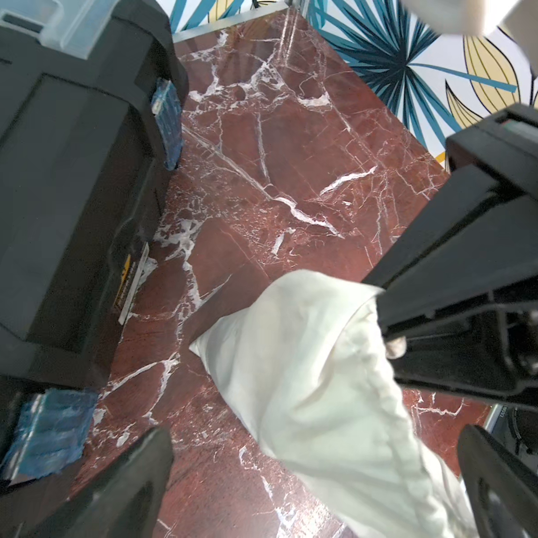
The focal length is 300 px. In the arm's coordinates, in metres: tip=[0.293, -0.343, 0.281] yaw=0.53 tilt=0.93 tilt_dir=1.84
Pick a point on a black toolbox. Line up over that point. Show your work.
Black toolbox: pixel (25, 180)
Where the gripper would land: (234, 419)
Offset right in the picture ≈ -0.148 m
Offset up in the picture ≈ 0.124 m
Picture right, in the arm's axes = (cos(yaw), sin(yaw)) = (cos(0.53), sin(0.53)) = (0.863, 0.506)
Picture up, in the arm's axes = (-sin(yaw), cos(yaw)) = (-0.506, 0.863)
Move = offset right · picture right + offset up · picture up = -0.148 · (0.863, 0.506) + 0.124 · (-0.506, 0.863) = (-0.190, 0.032) m
Target = tip + move = (0.293, -0.343) + (-0.190, 0.032) = (0.103, -0.311) m
Length of the move = √((-0.190)² + 0.032²) = 0.193 m
Already lined up (within 0.02 m)? 0.193 ≥ 0.02, so no
